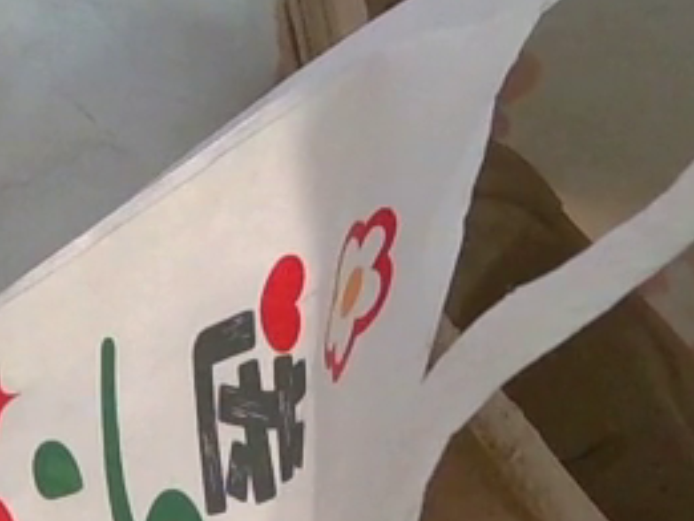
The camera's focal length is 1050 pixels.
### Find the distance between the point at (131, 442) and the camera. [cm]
14.0

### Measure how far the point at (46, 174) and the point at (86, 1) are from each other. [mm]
91

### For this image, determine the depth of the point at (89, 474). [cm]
14.8

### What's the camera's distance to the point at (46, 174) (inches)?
16.0

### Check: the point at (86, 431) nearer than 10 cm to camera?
No

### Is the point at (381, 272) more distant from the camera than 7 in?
No

